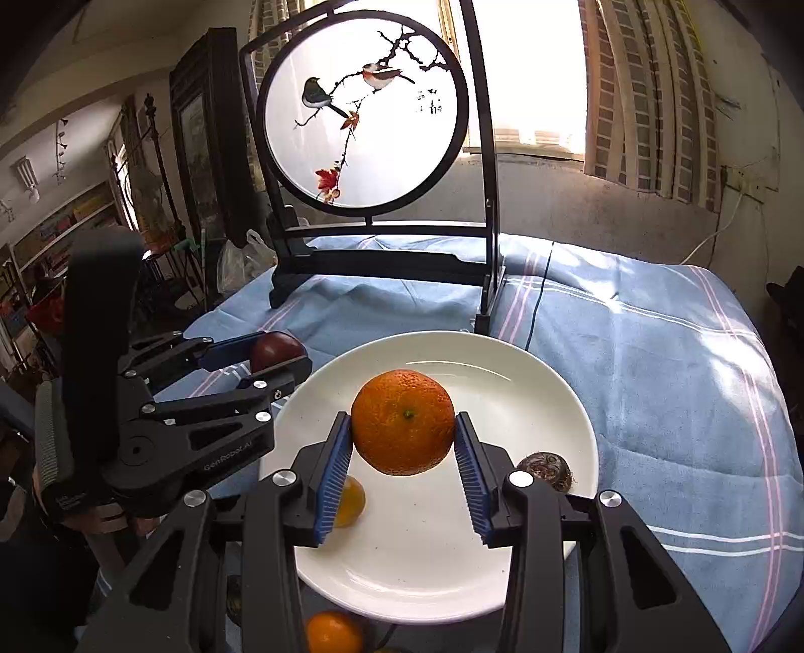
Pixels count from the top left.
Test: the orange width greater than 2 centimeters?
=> yes
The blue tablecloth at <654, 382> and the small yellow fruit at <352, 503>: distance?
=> 31.3 centimeters
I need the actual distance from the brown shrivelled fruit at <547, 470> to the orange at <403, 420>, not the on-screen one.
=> 13.5 centimeters
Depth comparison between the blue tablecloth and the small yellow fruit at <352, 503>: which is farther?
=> the blue tablecloth
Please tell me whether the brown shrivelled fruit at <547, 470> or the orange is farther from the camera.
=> the brown shrivelled fruit
